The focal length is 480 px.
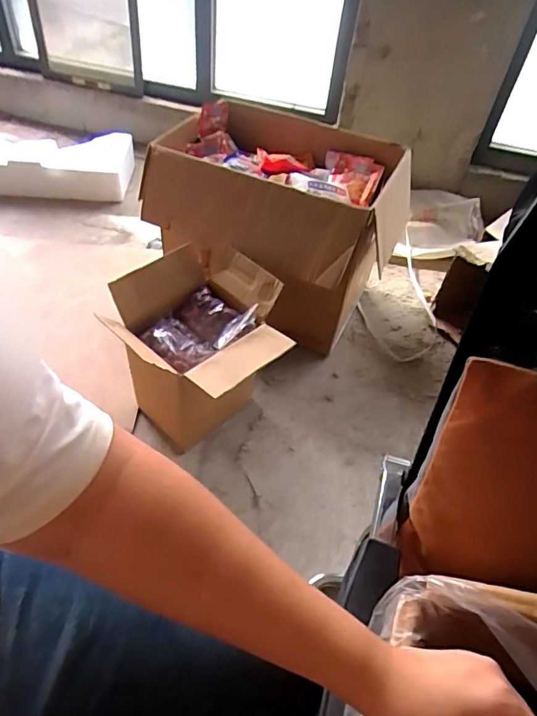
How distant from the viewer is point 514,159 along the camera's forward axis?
1.963 meters

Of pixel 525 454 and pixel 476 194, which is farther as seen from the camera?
pixel 476 194

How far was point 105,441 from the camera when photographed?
0.308m

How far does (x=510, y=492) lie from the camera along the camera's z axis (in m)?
0.431

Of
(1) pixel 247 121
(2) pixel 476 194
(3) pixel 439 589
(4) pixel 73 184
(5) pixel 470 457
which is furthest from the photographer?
(2) pixel 476 194

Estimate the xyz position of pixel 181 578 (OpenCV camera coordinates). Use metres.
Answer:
(-0.055, 0.140, 0.305)

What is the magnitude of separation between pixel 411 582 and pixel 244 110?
4.643 ft

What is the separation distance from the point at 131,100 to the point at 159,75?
0.583 ft

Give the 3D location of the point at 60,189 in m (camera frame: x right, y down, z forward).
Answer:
(-0.839, -0.680, 1.947)

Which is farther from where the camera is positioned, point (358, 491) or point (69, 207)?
point (69, 207)

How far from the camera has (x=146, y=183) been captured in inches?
53.00

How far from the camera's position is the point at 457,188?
2.132 meters

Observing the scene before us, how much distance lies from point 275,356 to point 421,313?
33.32 inches

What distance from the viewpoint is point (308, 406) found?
1.394m

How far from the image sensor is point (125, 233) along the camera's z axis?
186.5 centimetres

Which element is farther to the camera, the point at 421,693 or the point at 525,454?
the point at 525,454

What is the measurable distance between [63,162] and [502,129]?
1938 mm

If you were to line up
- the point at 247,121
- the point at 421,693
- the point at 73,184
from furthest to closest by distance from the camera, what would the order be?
the point at 73,184
the point at 247,121
the point at 421,693

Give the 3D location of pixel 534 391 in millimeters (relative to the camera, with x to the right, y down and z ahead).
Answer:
(215, 27, 389)

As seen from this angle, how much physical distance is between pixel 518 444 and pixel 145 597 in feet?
1.051

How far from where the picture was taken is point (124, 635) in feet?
1.432

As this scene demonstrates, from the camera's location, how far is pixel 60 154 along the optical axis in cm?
219.2

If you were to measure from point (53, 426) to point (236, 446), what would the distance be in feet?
3.350
